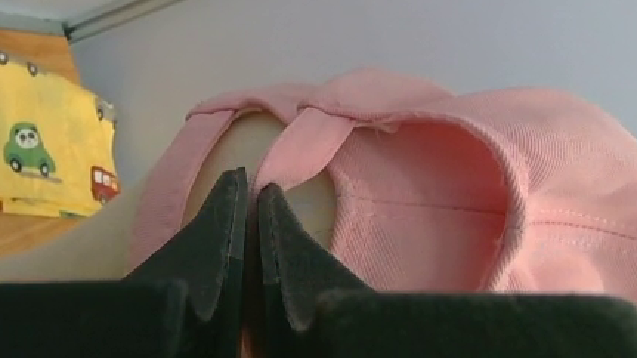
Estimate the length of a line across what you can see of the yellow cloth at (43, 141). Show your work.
Physical span ≈ 18.0 cm
Opposite edges: (38, 67), (49, 214)
Span in the image = sqrt((49 - 38)^2 + (214 - 67)^2) = 147 px
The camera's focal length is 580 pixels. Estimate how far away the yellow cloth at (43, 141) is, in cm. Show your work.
Distance from the camera = focal length * physical span / span in the image = 580 * 18.0 / 147 = 71.0 cm
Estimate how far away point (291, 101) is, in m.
0.162
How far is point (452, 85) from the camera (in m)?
0.778
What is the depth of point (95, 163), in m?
0.794
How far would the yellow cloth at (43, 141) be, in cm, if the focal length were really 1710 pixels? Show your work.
Distance from the camera = focal length * physical span / span in the image = 1710 * 18.0 / 147 = 209.4 cm
